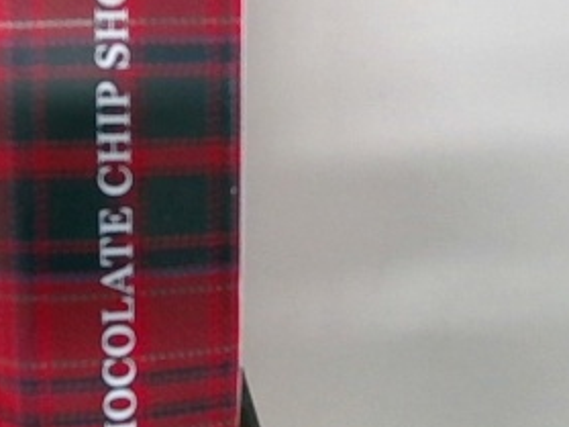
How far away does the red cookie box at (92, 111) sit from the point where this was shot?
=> 9.1 cm
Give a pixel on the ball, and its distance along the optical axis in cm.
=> can't see any ball
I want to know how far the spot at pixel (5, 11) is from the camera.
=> 8.5 cm
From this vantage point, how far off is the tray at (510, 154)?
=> 24.1 cm
